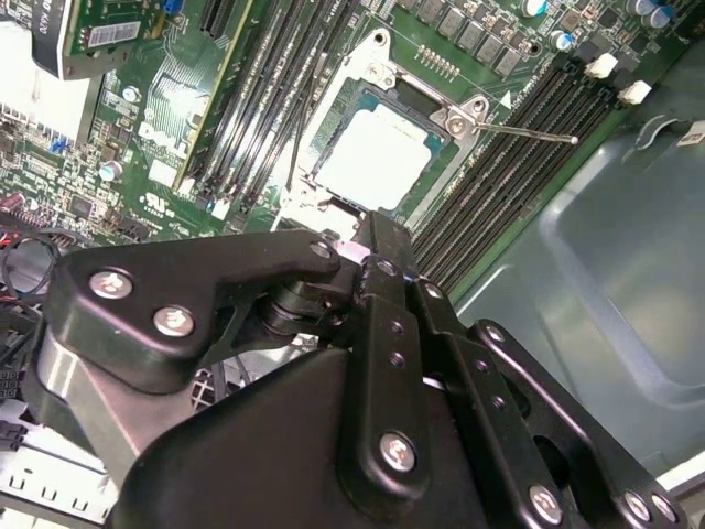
Weighing the point at 435,38 against the point at 676,432 for camera distance, the nearer is the point at 676,432.
Between the point at 679,319 and the cpu seen at 375,164, the object deeper in the scene is the cpu seen at 375,164.
